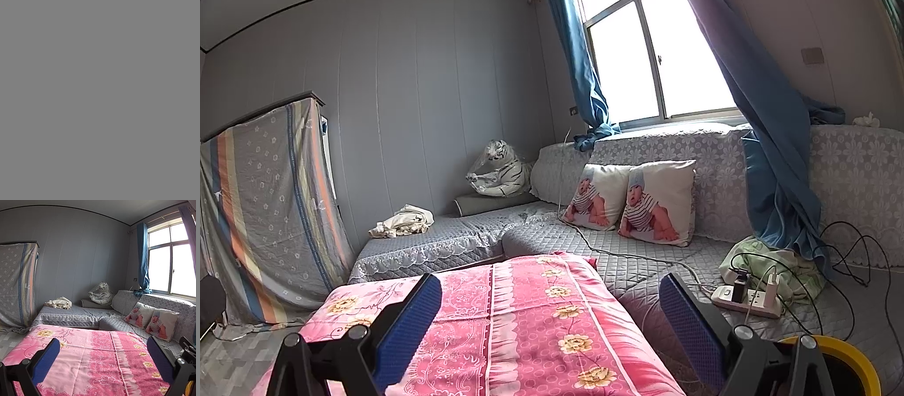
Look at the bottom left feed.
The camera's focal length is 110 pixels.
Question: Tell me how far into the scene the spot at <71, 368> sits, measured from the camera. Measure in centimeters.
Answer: 35.3

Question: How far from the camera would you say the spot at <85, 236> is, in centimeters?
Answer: 239.2

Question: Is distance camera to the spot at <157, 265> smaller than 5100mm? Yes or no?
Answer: yes

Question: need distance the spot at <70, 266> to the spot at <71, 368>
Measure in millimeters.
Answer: 2316

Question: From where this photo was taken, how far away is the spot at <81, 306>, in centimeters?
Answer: 233.1

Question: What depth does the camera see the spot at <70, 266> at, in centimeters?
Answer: 237.5

